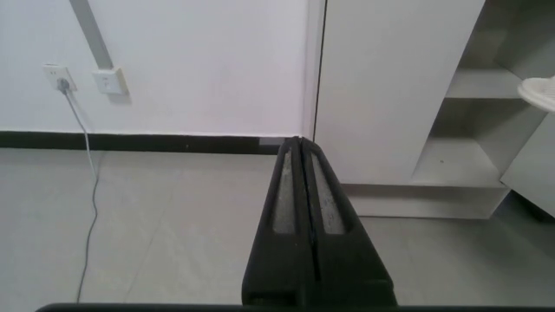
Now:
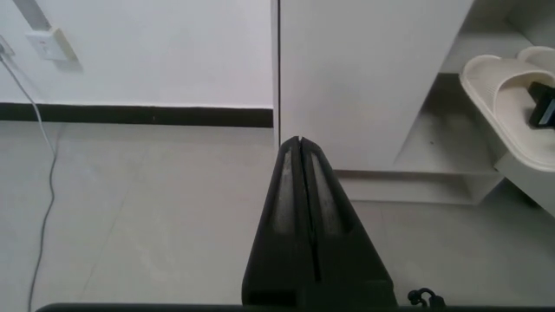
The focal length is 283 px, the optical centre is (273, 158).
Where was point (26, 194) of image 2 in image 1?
[72, 212]
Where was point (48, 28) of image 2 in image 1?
[111, 67]
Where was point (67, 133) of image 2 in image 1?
[108, 159]
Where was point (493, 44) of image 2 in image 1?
[487, 77]
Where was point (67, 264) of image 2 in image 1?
[110, 275]
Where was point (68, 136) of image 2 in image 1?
[109, 162]
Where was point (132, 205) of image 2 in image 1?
[170, 222]
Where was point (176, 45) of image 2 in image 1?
[217, 81]
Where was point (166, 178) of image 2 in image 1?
[200, 198]
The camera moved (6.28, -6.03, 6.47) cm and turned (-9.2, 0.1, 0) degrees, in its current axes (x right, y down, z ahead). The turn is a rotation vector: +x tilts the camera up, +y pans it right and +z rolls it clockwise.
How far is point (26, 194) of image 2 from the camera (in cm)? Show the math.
Same point in image 1: (72, 212)
Lens distortion: small
With the camera's turn undone = (72, 212) rotated by (9.2, -0.1, 0) degrees = (75, 166)
Shift in x = 75 - 26 = 49 px
Pixels from centre = 75 - 273 = -198 px
Depth = (focal length * move right - pixels from centre * move ahead) / shift = (283 * 6.28 - (-198) * 6.47) / 49 = (1777.24 - (-1281.06)) / 49 = 3058.3 / 49 = 62.4 cm
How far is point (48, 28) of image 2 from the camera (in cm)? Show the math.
Same point in image 1: (111, 67)
Lens distortion: small
With the camera's turn undone = (111, 67) rotated by (9.2, -0.1, 0) degrees = (99, 14)
Shift in x = 99 - 48 = 51 px
Pixels from centre = 99 - 273 = -174 px
Depth = (focal length * move right - pixels from centre * move ahead) / shift = (283 * 6.28 - (-174) * 6.47) / 51 = (1777.24 - (-1125.78)) / 51 = 2903.02 / 51 = 56.9 cm
